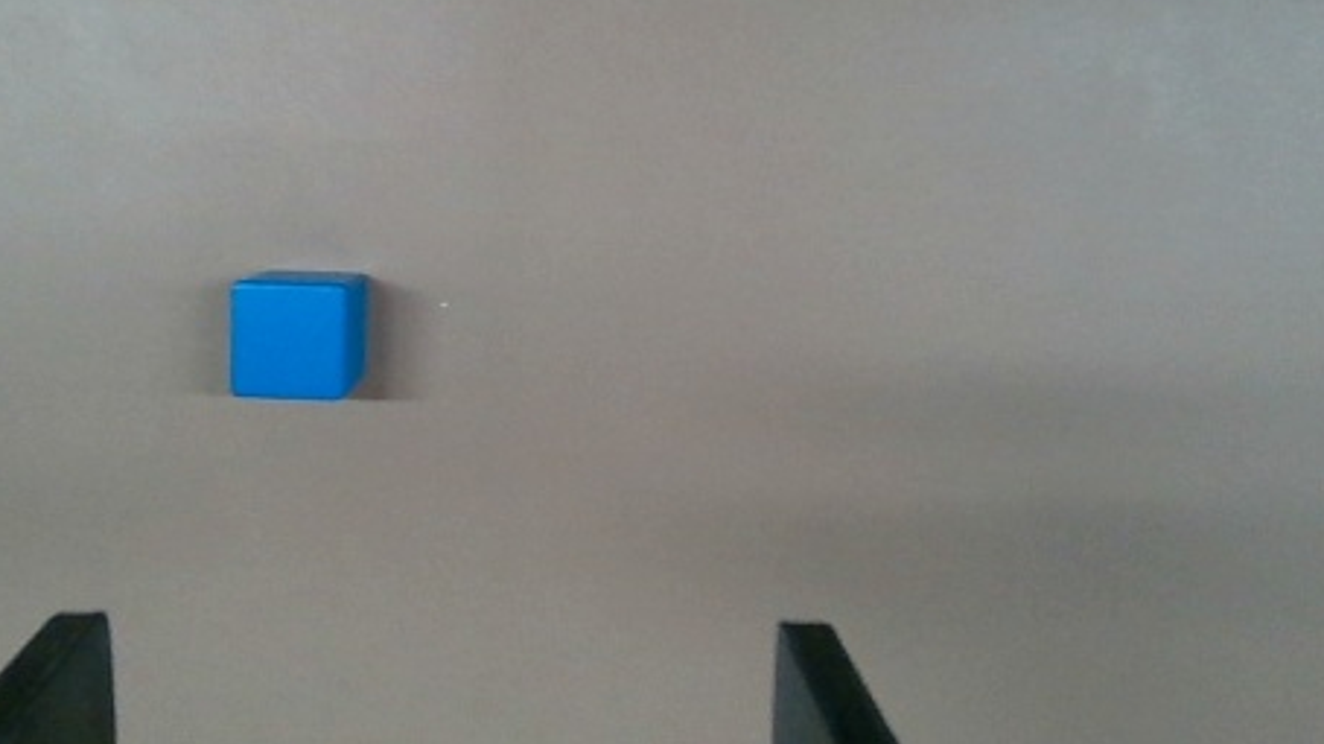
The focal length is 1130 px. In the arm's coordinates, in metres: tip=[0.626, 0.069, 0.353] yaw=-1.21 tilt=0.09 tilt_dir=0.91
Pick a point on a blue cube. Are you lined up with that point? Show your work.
Blue cube: pixel (298, 322)
Where the gripper would land: (536, 340)
Offset right in the image ≈ -0.097 m
Offset up in the image ≈ 0.015 m
Image right, in the arm's axes = (cos(yaw), sin(yaw)) = (cos(-1.21), sin(-1.21)) = (0.353, -0.936)
Image up, in the arm's axes = (-sin(yaw), cos(yaw)) = (0.936, 0.353)
Move = offset right × image right + offset up × image up = -0.097 × (0.353, -0.936) + 0.015 × (0.936, 0.353) = (-0.020, 0.096) m
Target = tip + move = (0.626, 0.069) + (-0.020, 0.096) = (0.606, 0.165) m
Distance to move = √((-0.020)² + 0.096²) = 0.098 m
Lined up (within 0.02 m)? 0.098 ≥ 0.02, so no
